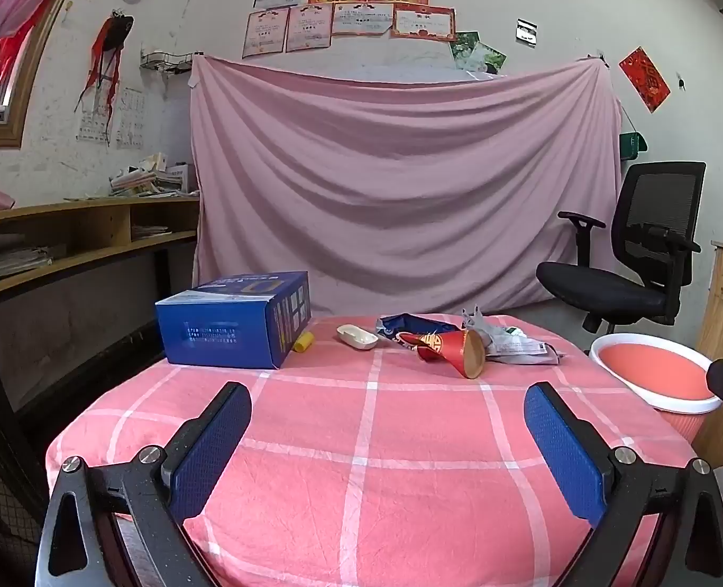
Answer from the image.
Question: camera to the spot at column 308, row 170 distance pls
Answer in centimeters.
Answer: 112.7 cm

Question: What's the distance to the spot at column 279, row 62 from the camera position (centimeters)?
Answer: 108.4 cm

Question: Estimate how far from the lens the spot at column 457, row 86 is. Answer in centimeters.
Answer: 102.9 cm

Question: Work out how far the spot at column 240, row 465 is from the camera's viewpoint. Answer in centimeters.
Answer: 18.2 cm

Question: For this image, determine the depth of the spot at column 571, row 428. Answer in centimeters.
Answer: 7.1 cm

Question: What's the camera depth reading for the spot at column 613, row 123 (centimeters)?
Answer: 96.5 cm

